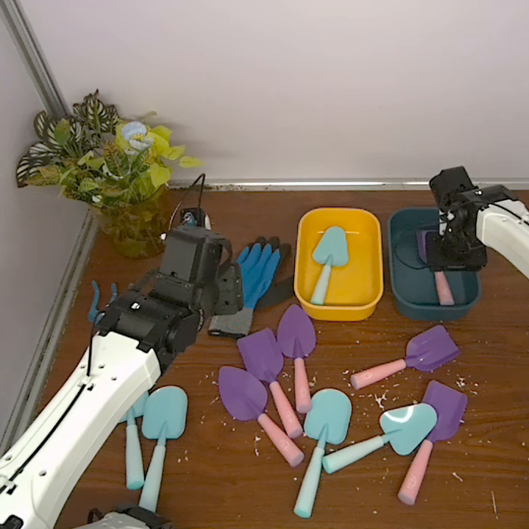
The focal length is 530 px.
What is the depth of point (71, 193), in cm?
96.9
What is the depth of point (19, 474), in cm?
42.4
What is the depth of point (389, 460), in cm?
84.8
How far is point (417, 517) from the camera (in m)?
0.792
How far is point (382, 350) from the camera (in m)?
0.976
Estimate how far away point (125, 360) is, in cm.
50.5
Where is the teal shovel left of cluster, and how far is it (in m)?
(332, 249), 1.105 m
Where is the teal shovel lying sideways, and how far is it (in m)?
(405, 427), 0.876 m
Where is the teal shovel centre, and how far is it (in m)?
(325, 423), 0.881 m
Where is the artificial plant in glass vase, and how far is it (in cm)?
(123, 166), 99.7 cm
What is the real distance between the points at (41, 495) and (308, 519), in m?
0.471
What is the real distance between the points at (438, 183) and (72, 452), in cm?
63.2
